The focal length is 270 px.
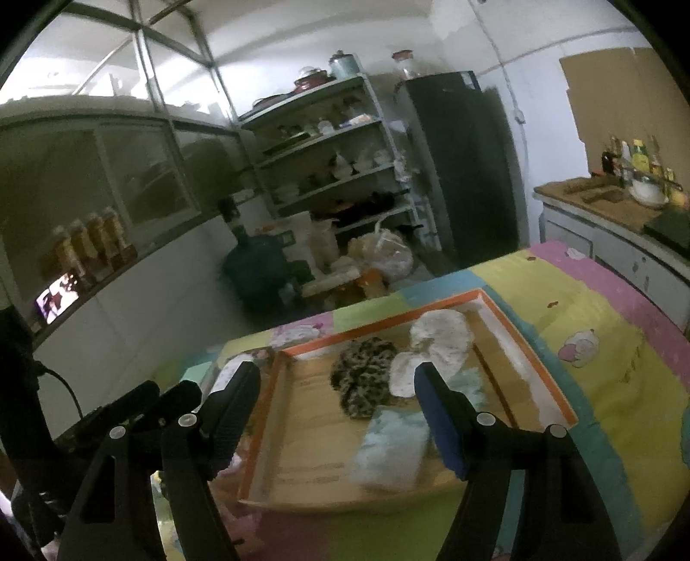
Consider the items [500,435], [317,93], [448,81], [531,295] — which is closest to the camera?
[500,435]

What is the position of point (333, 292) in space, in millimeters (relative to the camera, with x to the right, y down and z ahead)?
(-24, -7, 1062)

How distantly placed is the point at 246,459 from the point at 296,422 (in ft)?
0.27

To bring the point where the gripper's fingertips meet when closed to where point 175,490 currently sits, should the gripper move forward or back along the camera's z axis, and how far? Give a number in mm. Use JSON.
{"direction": "back", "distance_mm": 86}

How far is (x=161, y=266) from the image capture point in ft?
2.27

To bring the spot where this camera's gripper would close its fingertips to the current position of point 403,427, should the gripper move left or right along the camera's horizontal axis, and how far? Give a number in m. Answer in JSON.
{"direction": "right", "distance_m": 0.054}

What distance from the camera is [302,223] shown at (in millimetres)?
1323

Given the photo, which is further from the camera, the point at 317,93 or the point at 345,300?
the point at 317,93

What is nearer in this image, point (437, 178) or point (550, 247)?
point (550, 247)

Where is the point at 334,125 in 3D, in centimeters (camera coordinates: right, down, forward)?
(-4.1, -135.8, 182.8)

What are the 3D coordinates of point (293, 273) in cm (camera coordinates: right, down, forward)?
(-20.7, -9.6, 119.2)

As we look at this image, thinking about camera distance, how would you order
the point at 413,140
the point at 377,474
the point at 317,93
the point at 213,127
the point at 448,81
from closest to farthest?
the point at 377,474
the point at 448,81
the point at 213,127
the point at 317,93
the point at 413,140

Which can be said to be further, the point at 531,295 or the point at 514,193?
the point at 514,193

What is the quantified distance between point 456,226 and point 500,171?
1.886 feet

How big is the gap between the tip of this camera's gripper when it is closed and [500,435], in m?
0.08

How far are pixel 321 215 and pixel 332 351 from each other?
1.80m

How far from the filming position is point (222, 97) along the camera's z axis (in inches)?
65.41

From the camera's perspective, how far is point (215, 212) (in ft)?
3.83

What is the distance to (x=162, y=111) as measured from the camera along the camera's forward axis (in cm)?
86.5

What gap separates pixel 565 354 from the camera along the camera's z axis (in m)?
0.20

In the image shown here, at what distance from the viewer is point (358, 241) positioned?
1392 mm

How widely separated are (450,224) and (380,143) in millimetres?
831

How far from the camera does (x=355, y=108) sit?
1.71 m

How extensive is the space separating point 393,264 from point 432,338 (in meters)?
0.84

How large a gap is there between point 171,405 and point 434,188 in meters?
1.97

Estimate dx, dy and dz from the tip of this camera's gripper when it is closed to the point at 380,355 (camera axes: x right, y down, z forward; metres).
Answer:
(0.041, 0.026, 0.137)

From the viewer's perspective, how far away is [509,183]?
158.1 cm
